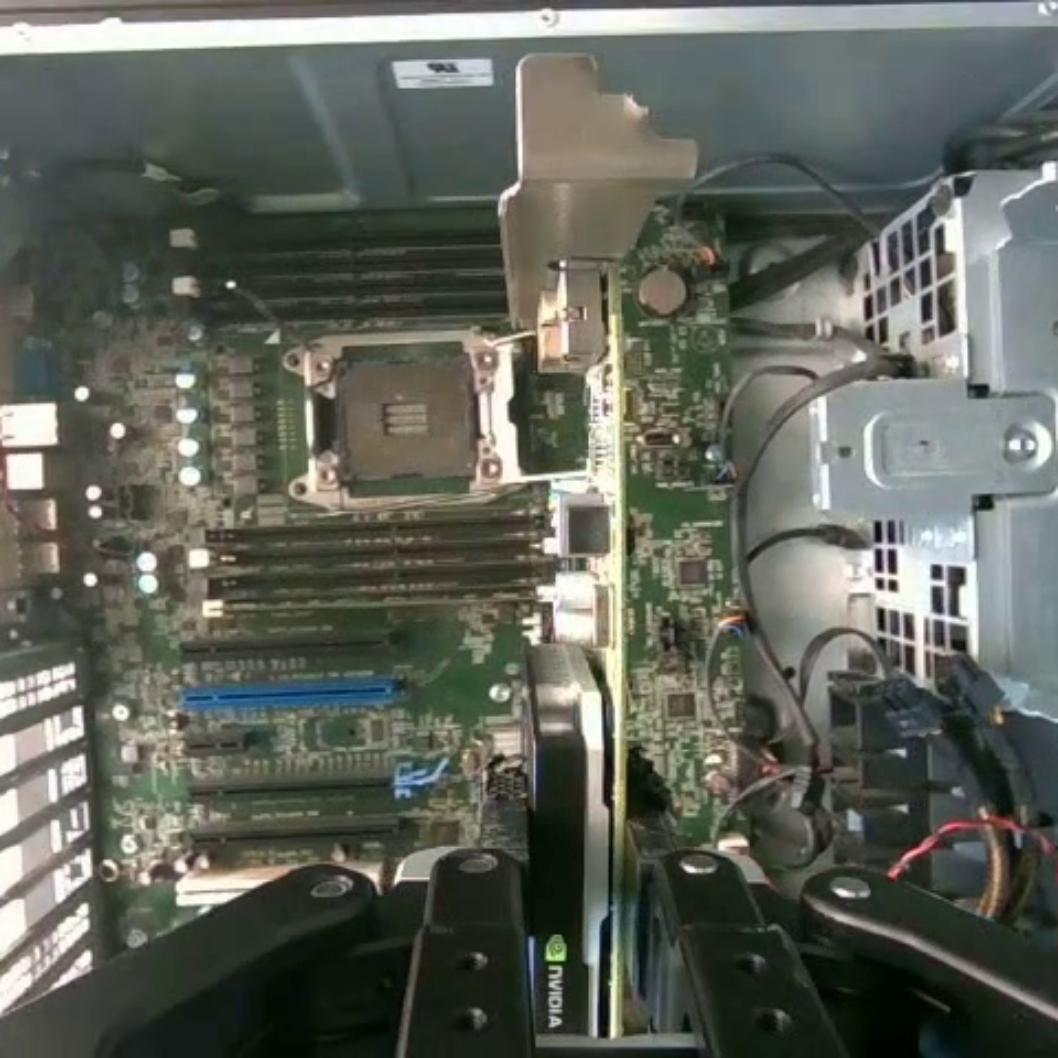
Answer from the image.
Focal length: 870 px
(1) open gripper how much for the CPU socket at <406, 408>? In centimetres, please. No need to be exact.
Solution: 9 centimetres
